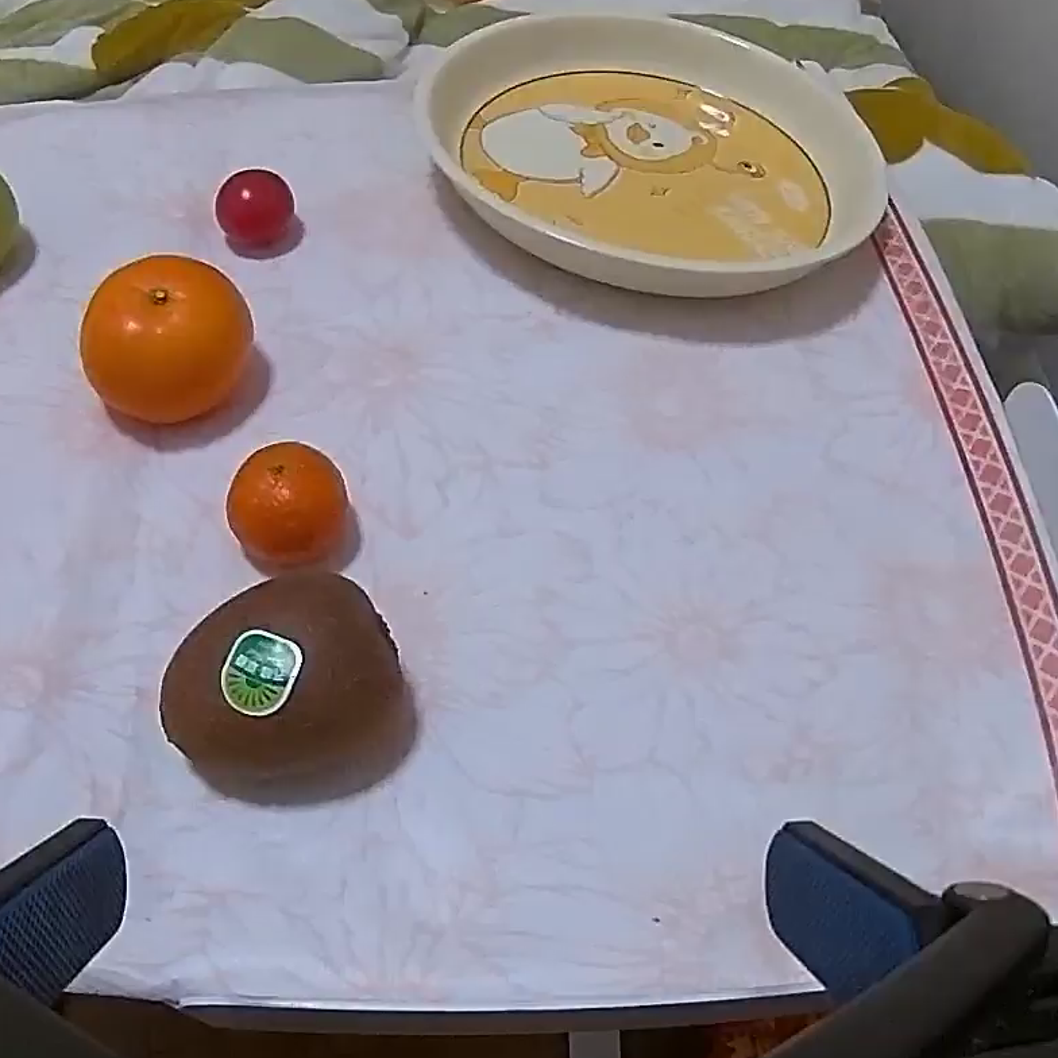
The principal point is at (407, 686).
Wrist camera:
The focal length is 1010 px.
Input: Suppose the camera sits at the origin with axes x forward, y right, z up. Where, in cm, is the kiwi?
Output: 24.3, -3.7, -2.2
